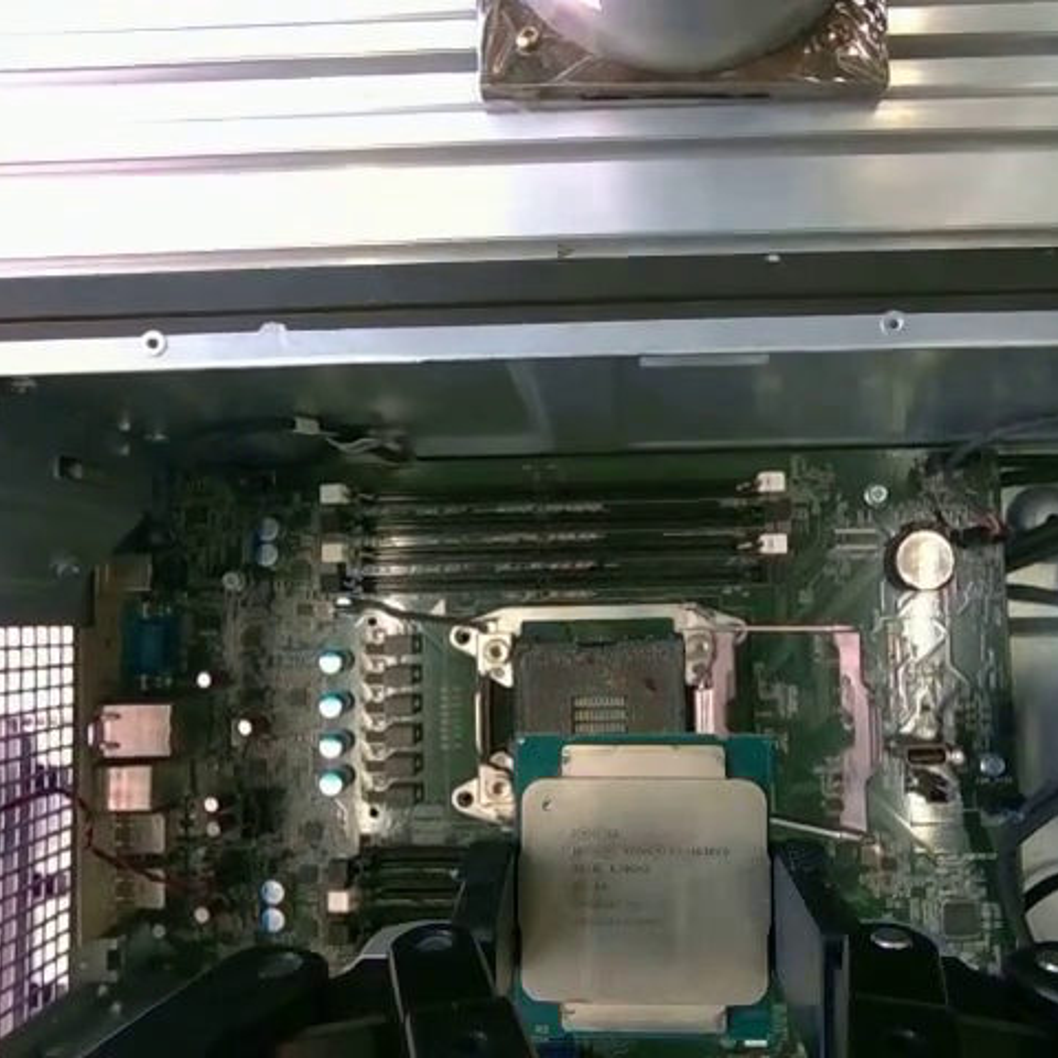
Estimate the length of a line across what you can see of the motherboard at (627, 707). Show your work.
Actual span ≈ 30.1 cm
Opposite edges: (100, 706), (1010, 709)
Apparent span = √((1010 − 100)² + (709 − 706)²) = 910 px
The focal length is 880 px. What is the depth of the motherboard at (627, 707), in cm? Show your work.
Depth = focal length × actual span / apparent span = 880 × 30.1 / 910 = 29.1 cm
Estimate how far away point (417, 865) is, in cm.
29.7
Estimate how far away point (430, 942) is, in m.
0.111
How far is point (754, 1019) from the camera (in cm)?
15.0
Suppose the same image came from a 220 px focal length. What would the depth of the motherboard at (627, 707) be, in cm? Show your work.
Depth = focal length × actual span / apparent span = 220 × 30.1 / 910 = 7.3 cm
